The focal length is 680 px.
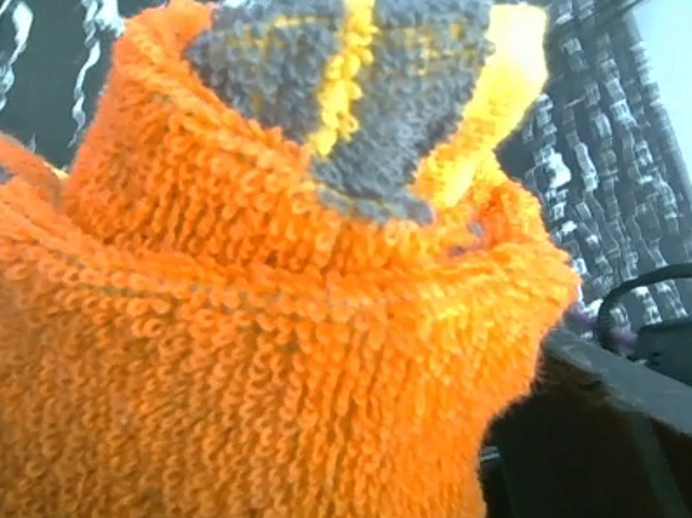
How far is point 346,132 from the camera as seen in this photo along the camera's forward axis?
68mm

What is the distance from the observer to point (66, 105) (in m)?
0.382

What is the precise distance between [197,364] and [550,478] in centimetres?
6.8

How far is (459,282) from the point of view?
0.231 feet

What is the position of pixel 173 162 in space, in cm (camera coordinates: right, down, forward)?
(-1.6, -0.9, 6.2)

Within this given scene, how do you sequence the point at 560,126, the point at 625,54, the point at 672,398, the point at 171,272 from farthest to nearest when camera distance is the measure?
the point at 625,54 > the point at 560,126 > the point at 672,398 > the point at 171,272

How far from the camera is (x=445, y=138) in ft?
0.232

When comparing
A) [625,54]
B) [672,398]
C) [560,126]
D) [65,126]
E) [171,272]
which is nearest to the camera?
[171,272]

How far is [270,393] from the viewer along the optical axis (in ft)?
0.215

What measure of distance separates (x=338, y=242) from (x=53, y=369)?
0.029 meters

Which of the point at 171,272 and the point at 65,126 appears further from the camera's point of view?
the point at 65,126

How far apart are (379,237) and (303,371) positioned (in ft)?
0.050

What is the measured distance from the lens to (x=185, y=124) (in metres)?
0.062

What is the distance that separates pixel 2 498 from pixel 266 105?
0.047m

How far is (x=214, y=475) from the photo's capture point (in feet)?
0.217

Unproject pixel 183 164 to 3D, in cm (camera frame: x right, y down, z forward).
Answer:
(-1.5, -0.9, 6.2)

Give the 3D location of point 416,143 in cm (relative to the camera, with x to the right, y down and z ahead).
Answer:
(0.7, -1.2, 7.0)

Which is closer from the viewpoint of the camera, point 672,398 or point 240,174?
point 240,174

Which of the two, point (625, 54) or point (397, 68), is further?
point (625, 54)

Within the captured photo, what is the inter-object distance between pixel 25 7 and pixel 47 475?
1.308 ft

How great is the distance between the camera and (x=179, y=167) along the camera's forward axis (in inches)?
2.45

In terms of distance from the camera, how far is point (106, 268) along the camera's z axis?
61 mm

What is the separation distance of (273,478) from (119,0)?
1.415 feet
